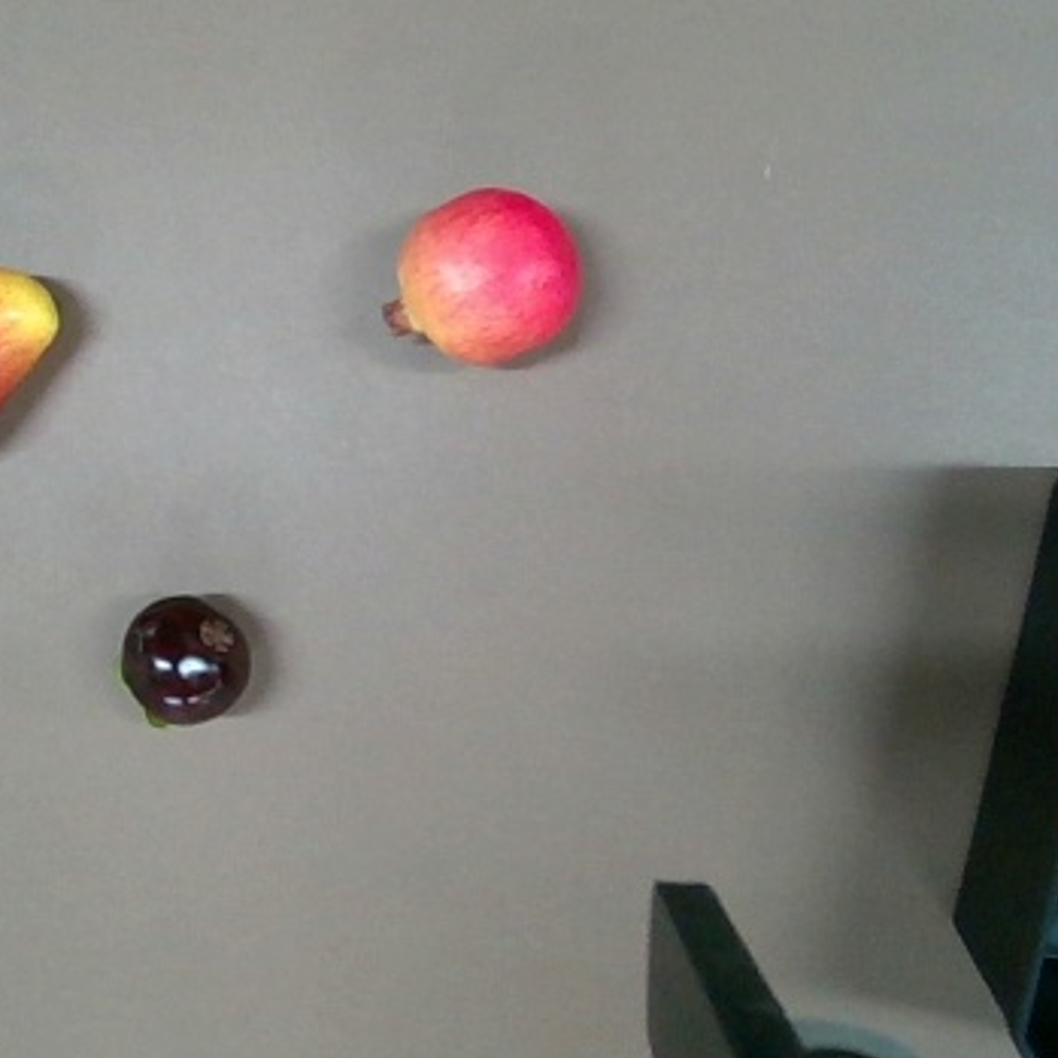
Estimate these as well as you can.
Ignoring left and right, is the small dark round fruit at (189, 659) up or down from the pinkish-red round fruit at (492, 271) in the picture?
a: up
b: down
b
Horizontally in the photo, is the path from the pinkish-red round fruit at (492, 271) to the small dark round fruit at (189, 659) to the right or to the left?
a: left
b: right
a
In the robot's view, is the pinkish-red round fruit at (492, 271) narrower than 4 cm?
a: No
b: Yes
a
